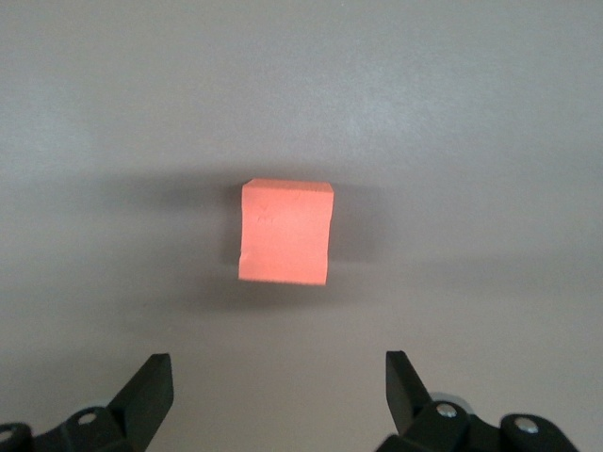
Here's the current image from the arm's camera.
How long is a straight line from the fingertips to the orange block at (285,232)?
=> 99 mm.
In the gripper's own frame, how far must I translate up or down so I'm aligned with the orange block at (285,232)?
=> Up: 47 mm.
